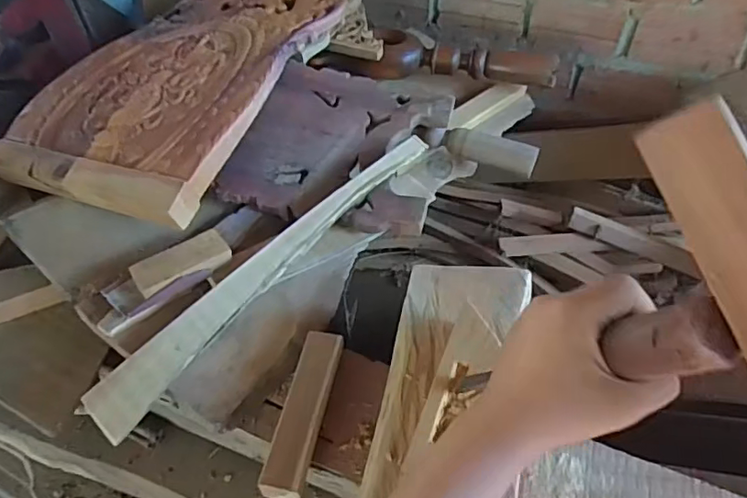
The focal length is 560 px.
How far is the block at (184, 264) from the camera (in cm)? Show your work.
Endpoints: (134, 285), (227, 243)
Actual size: about 11.9 cm
Size in pixels = sqrt((227 - 134)^2 + (285 - 243)^2) = 102 px
Distance from the camera = focal length * actual size / size in pixels = 560 * 11.9 / 102 = 65.3 cm
